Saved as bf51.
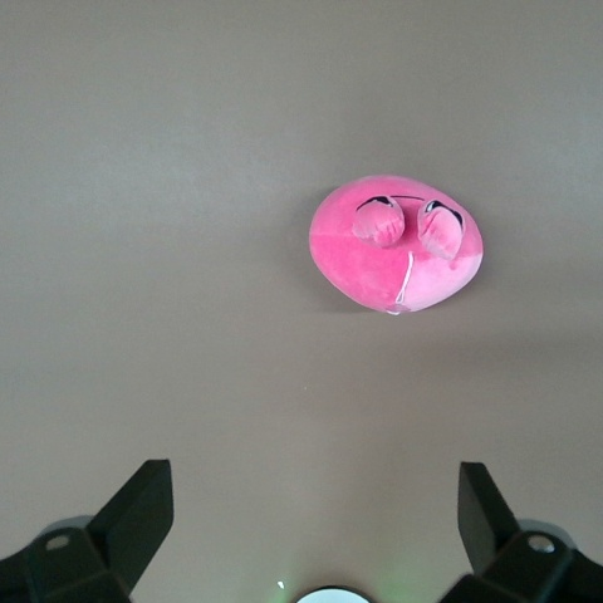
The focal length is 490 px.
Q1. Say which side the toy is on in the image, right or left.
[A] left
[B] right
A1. [B]

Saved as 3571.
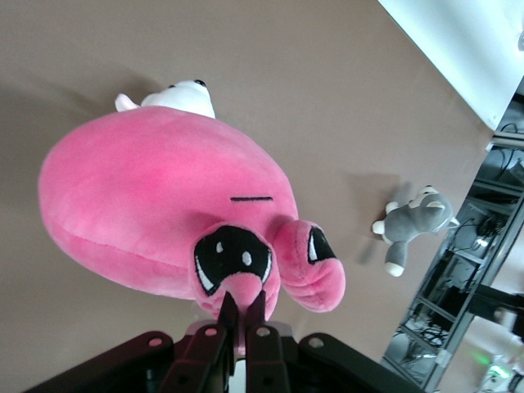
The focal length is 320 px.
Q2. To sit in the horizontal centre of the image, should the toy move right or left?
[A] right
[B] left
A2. [A]

